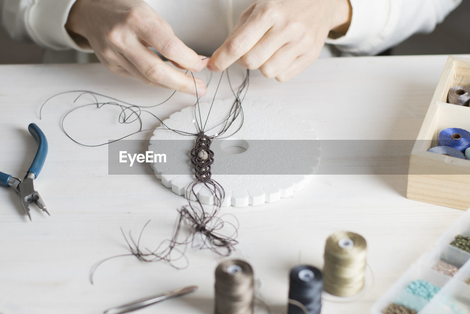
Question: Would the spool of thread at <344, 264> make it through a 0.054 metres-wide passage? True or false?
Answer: true

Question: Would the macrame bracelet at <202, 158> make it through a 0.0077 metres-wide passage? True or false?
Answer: false

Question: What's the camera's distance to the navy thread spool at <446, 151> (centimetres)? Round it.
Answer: 62

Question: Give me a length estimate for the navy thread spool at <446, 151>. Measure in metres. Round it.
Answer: 0.03

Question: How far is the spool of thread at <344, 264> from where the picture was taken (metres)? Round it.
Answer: 0.50

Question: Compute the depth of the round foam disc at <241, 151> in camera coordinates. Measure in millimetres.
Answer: 675

